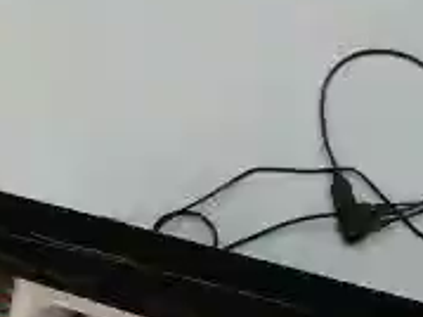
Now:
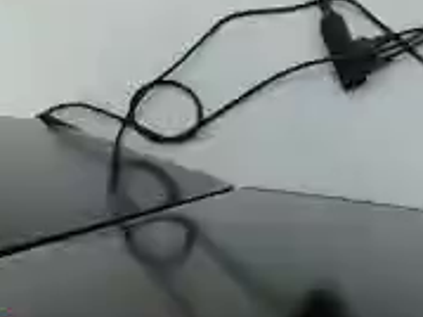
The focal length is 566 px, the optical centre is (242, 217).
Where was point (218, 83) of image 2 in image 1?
[236, 221]
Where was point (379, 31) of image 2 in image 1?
[379, 200]
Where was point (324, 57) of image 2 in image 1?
[331, 213]
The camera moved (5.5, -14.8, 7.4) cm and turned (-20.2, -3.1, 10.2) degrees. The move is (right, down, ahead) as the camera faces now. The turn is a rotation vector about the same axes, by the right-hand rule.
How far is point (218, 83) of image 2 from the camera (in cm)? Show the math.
Same point in image 1: (236, 221)
Lens distortion: small
Corrected for the turn = (236, 221) rotated by (20.2, 3.1, -10.2) degrees = (250, 13)
Shift in y = 13 - 83 = -70 px
Pixels from centre = 13 - 217 = -204 px
Depth = (focal length · move down - pixels from centre · move ahead) / shift = (566 · (-14.8) - (-204) · 7.4) / (-70) = (-8376.8 - (-1509.6)) / (-70) = -6867.2 / (-70) = 98.1 cm
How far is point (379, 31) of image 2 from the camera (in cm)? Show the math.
Same point in image 1: (379, 200)
Lens distortion: small
Corrected for the turn = (379, 200) rotated by (20.2, 3.1, -10.2) degrees = (401, -42)
Shift in y = -42 - 31 = -73 px
Pixels from centre = -42 - 217 = -259 px
Depth = (focal length · move down - pixels from centre · move ahead) / shift = (566 · (-14.8) - (-259) · 7.4) / (-73) = (-8376.8 - (-1916.6)) / (-73) = -6460.2 / (-73) = 88.5 cm
